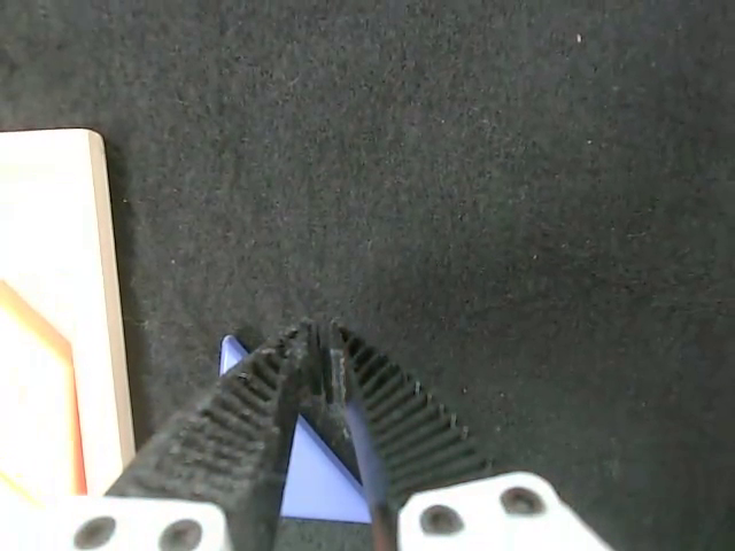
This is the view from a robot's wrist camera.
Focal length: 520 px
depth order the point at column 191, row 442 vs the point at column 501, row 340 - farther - The point at column 501, row 340.
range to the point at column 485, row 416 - 15.3 cm.
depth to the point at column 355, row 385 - 10.7 cm.
